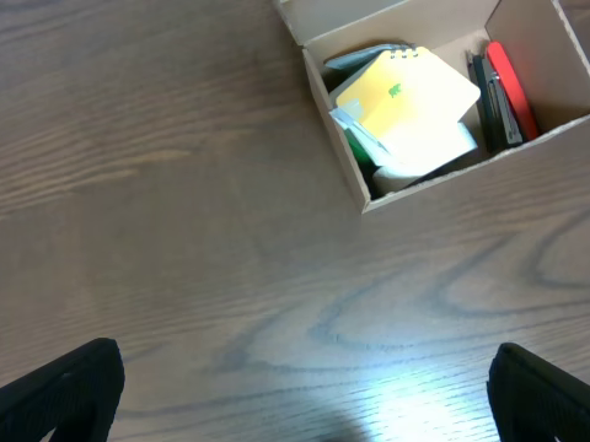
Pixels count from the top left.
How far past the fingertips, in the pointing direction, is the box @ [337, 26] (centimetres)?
28.0 centimeters.
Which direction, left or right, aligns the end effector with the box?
Right.
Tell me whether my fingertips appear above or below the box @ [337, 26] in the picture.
Below.
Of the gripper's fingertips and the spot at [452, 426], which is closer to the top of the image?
The gripper's fingertips.
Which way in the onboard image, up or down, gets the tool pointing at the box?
Up.
